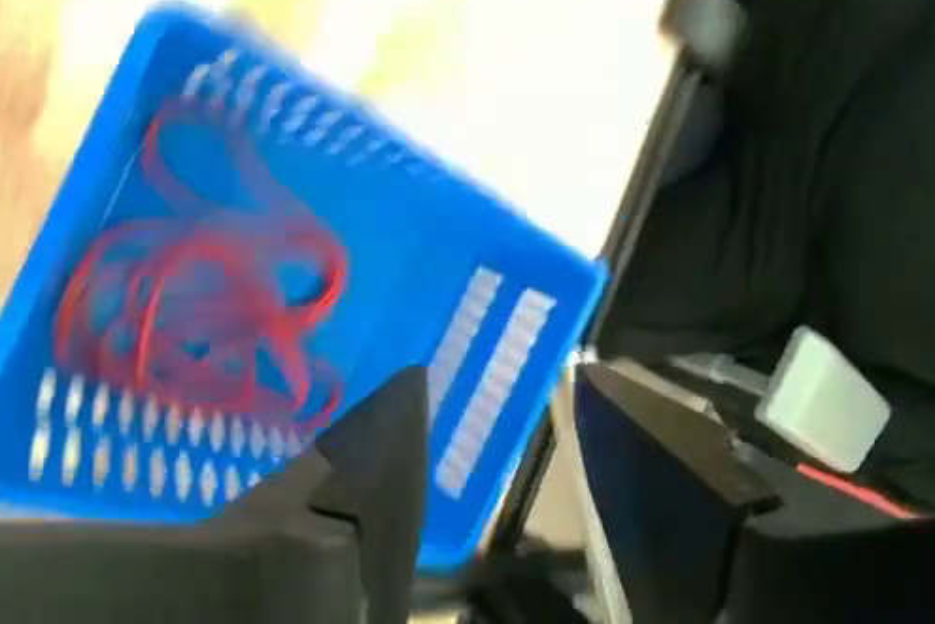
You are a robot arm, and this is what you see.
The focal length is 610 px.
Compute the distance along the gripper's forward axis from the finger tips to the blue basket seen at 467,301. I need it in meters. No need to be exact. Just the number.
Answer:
0.13
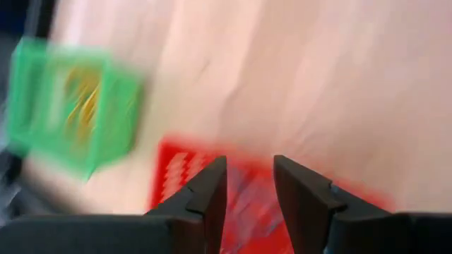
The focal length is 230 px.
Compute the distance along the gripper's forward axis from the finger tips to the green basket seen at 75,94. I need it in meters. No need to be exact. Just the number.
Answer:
0.19
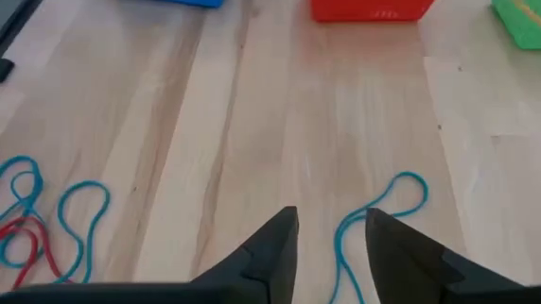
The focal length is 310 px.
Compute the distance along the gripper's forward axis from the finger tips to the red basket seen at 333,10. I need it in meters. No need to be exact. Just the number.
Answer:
0.27
